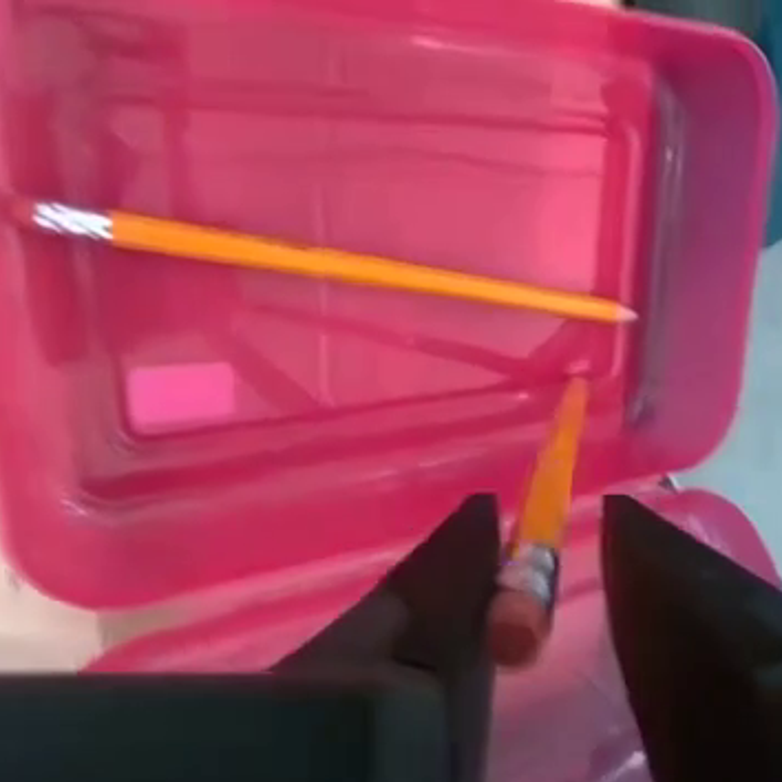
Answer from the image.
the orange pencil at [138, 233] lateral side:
left
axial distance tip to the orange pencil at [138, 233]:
76 millimetres
